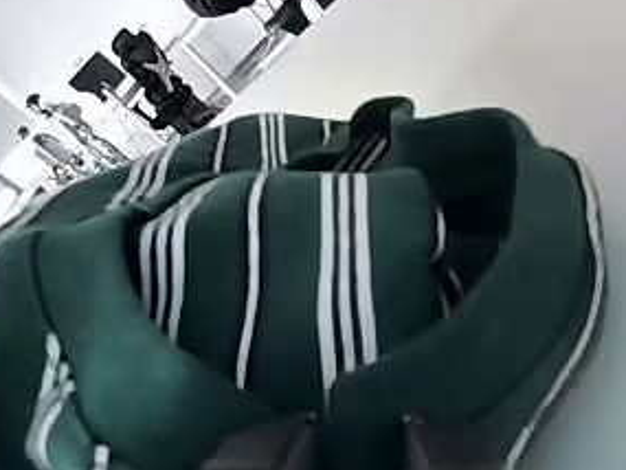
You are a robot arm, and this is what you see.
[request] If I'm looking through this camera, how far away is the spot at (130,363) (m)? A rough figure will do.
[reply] 0.11 meters
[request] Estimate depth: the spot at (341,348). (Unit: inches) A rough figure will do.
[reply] 4 inches
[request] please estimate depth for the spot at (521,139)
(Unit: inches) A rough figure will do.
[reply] 6 inches
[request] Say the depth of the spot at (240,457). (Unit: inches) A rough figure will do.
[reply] 3 inches
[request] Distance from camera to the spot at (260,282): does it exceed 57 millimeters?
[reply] yes
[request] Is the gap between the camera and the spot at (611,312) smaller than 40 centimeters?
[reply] yes
